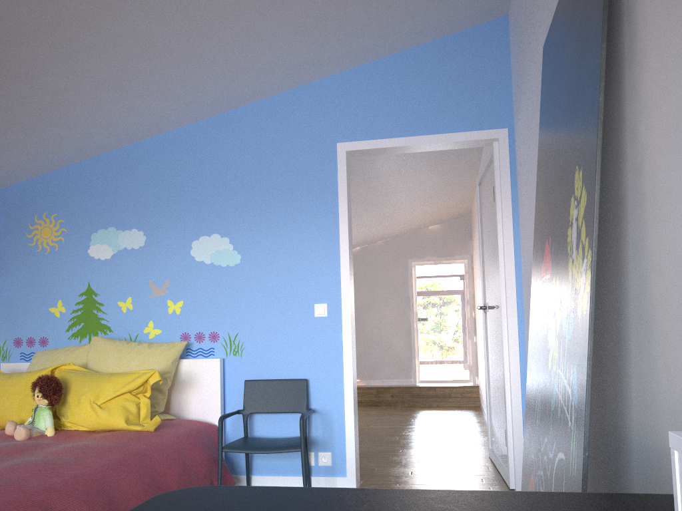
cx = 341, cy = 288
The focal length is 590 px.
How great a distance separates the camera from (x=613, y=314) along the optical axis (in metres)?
1.55

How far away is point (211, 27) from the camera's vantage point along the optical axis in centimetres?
291

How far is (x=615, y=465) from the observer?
1590 mm

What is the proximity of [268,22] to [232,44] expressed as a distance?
0.79 feet

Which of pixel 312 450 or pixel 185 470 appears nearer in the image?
pixel 185 470

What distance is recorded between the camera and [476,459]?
14.0 ft

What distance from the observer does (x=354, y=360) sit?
3664 mm

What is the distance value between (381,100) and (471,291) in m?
6.60

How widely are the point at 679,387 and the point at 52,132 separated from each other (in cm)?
355

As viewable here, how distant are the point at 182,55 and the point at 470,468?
3.12 meters

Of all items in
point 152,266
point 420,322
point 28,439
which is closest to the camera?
point 28,439

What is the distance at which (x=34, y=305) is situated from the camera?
13.1 ft

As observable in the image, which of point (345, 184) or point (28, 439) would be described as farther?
point (345, 184)

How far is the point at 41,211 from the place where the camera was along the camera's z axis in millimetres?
4041

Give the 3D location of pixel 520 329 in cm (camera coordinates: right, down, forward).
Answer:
(104, 24, 342)

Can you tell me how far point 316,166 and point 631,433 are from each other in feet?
8.78

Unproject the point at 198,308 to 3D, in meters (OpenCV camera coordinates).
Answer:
(-0.91, 0.13, 3.79)

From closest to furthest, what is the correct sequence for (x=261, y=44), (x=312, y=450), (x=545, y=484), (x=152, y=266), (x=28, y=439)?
(x=545, y=484)
(x=28, y=439)
(x=261, y=44)
(x=312, y=450)
(x=152, y=266)

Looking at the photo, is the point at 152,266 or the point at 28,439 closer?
the point at 28,439

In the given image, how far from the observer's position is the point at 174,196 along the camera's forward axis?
387cm

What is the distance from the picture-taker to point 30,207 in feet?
13.3

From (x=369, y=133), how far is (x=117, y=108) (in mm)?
1502

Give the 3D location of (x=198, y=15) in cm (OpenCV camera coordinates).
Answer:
(-68, -129, 279)
